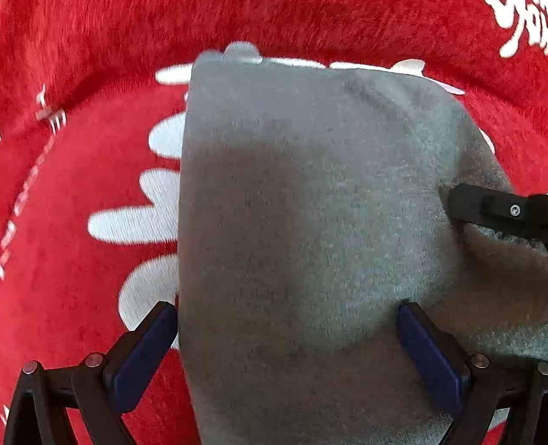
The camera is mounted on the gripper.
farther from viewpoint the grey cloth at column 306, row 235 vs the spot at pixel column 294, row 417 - The grey cloth at column 306, row 235.
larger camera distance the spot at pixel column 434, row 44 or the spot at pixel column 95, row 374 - The spot at pixel column 434, row 44.
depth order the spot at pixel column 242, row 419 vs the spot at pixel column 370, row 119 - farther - The spot at pixel column 370, row 119.
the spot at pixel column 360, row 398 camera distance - 8.2 cm.
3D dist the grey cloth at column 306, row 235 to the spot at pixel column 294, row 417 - 7.4 cm.
